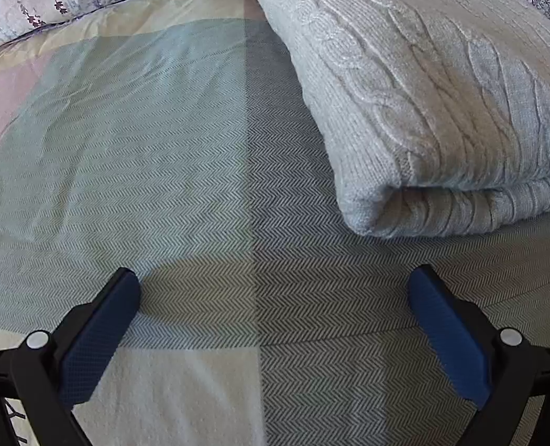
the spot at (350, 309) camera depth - 10.8 cm
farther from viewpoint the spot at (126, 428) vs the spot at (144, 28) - The spot at (144, 28)
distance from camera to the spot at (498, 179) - 9.9 cm
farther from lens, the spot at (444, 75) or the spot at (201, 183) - The spot at (201, 183)
